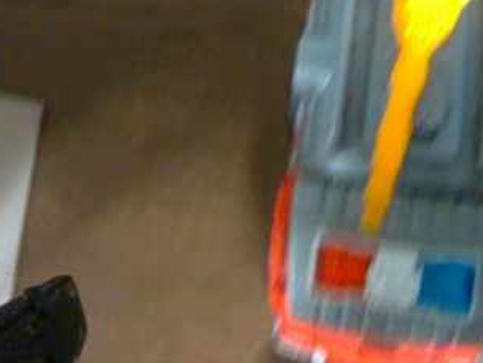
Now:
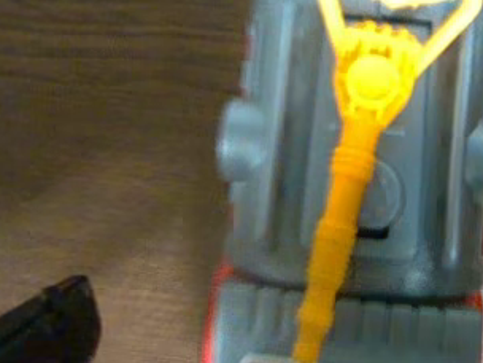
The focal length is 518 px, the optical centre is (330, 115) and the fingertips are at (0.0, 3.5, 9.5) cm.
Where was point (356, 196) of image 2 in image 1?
[411, 104]
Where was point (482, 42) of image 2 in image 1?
out of view
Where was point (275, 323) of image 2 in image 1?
[341, 212]
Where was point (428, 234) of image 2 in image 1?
[467, 141]
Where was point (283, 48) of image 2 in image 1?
out of view
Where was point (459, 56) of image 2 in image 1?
out of view
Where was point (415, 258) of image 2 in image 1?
[457, 159]
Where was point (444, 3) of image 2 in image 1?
out of view
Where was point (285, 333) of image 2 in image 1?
[349, 219]
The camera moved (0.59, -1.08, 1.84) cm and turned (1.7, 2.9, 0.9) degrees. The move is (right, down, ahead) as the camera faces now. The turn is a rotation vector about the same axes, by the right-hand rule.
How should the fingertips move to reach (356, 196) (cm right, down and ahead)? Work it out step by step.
In image 1: (411, 104)
Lens distortion: small
Corrected for the turn = (411, 104) rotated by (-1.7, -2.9, -0.9) degrees = (384, 118)
Disparity in y = 118 − 196 = -78 px
Pixels from centre = 118 − 115 = 3 px
Depth = (focal length × move down − pixels from centre × move ahead) / disparity = (518 × (-1.08) − 3 × 1.84) / (-78) = (-559.44 − 5.52) / (-78) = -564.96 / (-78) = 7.2 cm
Right of the camera = (x − centre x) × depth / focal length = (356 − 330) × 7.2 / 518 = 0.4 cm
Down from the camera = (y − centre y) × depth / focal length = (196 − 115) × 7.2 / 518 = 1.1 cm
From the fingertips = (right, down, depth) − fingertips = (0.4, 1.1, 7.2) − (0.0, 3.5, 9.5) = (0.4, -2.4, -2.3) cm
Between the fingers? no
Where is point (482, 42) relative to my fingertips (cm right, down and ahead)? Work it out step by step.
In image 1: out of view, so can't triangulate
Depth ≈ 8.4 cm
Right of the camera = (x − centre x) × depth / focal length = (482 − 330) × 8.4 / 518 = 2.5 cm
Down from the camera = (y − centre y) × depth / focal length = (42 − 115) × 8.4 / 518 = -1.2 cm
From the fingertips = (right, down, depth) − fingertips = (2.5, -1.2, 8.4) − (0.0, 3.5, 9.5) = (2.5, -4.7, -1.1) cm
Between the fingers? no
